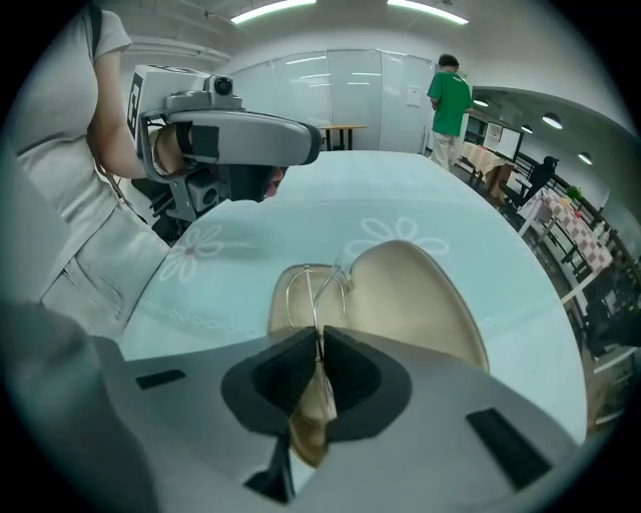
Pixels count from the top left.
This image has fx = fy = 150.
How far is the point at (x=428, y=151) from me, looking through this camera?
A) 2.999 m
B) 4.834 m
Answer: A)
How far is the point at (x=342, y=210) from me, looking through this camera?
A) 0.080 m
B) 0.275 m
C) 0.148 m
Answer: B)
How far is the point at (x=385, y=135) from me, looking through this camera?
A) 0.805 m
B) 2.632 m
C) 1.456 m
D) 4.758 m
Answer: B)
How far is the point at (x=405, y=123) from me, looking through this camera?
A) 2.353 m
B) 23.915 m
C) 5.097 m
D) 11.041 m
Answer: A)
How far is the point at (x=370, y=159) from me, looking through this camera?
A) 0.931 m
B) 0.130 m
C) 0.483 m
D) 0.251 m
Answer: C)
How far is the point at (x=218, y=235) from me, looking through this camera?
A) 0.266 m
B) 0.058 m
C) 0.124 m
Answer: A)
